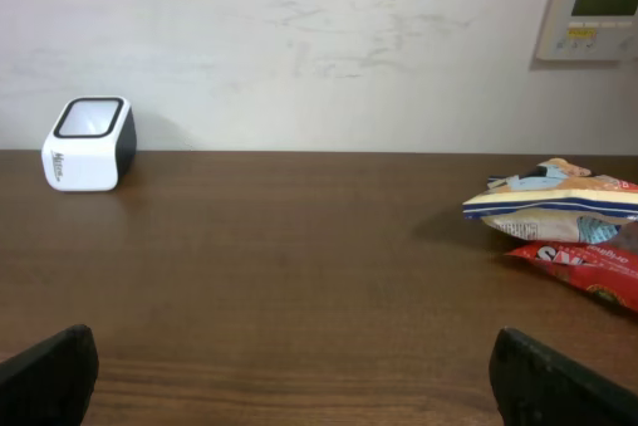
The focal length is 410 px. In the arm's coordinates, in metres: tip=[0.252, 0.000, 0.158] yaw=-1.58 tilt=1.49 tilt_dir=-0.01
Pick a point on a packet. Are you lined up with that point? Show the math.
Packet: at (562, 204)
Spot straight below the gripper: below the image
Offset right in the image ≈ 0.196 m
Offset up in the image ≈ 0.194 m
Image right, in the arm's axes = (cos(yaw), sin(yaw)) = (cos(-1.58), sin(-1.58)) = (-0.009, -1.000)
Image up, in the arm's axes = (-sin(yaw), cos(yaw)) = (1.000, -0.009)
Move = offset right * image right + offset up * image up = 0.196 * (-0.009, -1.000) + 0.194 * (1.000, -0.009) = (0.192, -0.198) m
Goal = tip + move = (0.252, 0.000) + (0.192, -0.198) = (0.444, -0.198) m
Length of the move = sqrt(0.192^2 + (-0.198)^2) = 0.276 m
Lined up (within 0.02 m)? 0.276 >= 0.02, so no
